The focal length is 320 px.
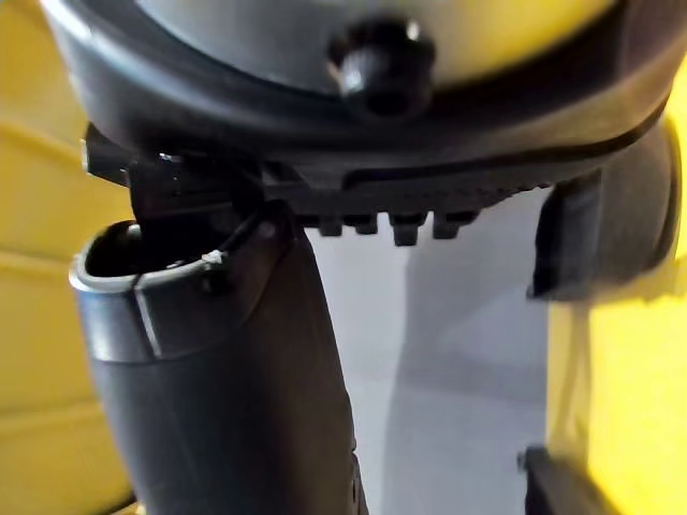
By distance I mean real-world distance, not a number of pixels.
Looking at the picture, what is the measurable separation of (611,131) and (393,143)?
50mm

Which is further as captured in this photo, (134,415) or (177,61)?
(134,415)

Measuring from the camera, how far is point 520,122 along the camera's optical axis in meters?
0.061

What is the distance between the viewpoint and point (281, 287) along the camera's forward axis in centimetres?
7.0

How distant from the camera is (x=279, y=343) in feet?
0.252

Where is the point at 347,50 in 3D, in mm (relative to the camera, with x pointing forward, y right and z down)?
(52, 0, -34)

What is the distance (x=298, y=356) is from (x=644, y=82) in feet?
0.307

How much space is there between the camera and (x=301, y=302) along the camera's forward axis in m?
0.076

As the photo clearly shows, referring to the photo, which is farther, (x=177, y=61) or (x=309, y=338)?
(x=309, y=338)

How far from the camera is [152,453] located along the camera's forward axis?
7.3 centimetres

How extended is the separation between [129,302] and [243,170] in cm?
3.4

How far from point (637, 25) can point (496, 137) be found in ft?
0.090

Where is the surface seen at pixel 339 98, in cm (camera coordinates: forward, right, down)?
(5.3, -0.2, -2.7)

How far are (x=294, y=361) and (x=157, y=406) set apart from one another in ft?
0.102

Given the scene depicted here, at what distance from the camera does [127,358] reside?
0.067 metres

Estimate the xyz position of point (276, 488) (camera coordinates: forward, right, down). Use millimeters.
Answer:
(73, -17, 51)

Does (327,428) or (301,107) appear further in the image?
(327,428)

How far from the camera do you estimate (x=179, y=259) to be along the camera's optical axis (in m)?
0.068

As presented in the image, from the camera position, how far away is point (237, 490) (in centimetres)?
7.0

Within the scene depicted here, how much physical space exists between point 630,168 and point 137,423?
198 mm

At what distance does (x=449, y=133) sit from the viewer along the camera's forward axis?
60mm
